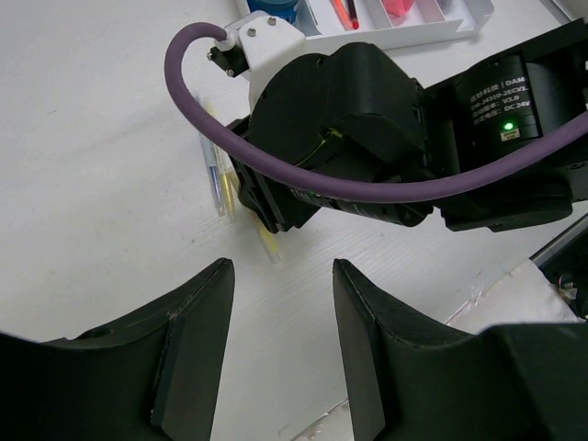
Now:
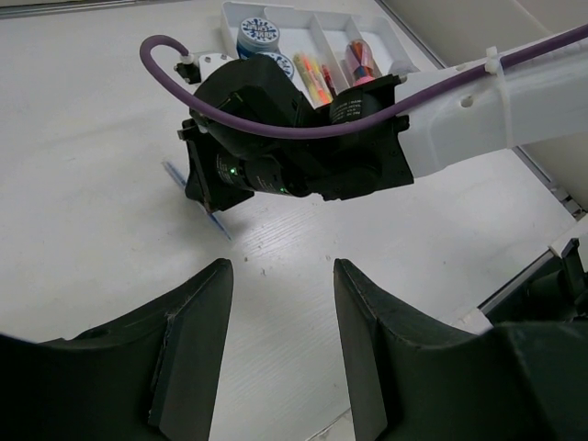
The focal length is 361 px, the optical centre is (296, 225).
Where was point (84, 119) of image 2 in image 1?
[60, 61]
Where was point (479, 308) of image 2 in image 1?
[531, 259]
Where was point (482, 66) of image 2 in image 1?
moved
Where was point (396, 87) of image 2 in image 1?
moved
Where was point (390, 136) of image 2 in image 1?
moved
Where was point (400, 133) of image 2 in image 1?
moved
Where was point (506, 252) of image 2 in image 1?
hidden
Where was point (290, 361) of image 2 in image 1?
[309, 328]
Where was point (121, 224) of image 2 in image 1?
[113, 184]
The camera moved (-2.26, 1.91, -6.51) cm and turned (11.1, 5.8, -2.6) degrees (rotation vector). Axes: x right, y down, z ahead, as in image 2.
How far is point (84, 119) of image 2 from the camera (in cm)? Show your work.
Match in image 1: (60, 61)
Lens distortion: small
Without the rotation = (60, 61) rotated by (-11.1, -5.8, 2.6) degrees = (30, 120)
Shift in x = 30 − 84 = -54 px
Pixels from centre = 30 − 296 = -266 px
Depth = (focal length × move right − pixels from centre × move ahead) ÷ shift = (361 × (-2.26) − (-266) × (-6.51)) ÷ (-54) = (-815.86 − 1731.66) ÷ (-54) = -2547.52 ÷ (-54) = 47.2 cm
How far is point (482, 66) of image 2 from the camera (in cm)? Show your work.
Match in image 1: it moved, so can't triangulate
Depth ≈ 22.0 cm
